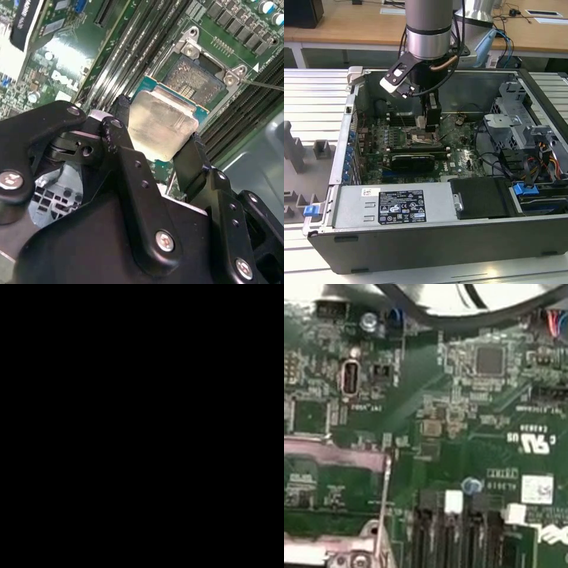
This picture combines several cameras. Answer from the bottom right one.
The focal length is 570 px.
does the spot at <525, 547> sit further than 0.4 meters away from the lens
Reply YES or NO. NO
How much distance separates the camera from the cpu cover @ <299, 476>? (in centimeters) 23 centimeters
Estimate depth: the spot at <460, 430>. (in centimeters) 24 centimeters
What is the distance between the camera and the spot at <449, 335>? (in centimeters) 25 centimeters
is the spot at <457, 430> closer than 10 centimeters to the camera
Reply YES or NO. NO
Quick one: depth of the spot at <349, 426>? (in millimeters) 238 millimeters
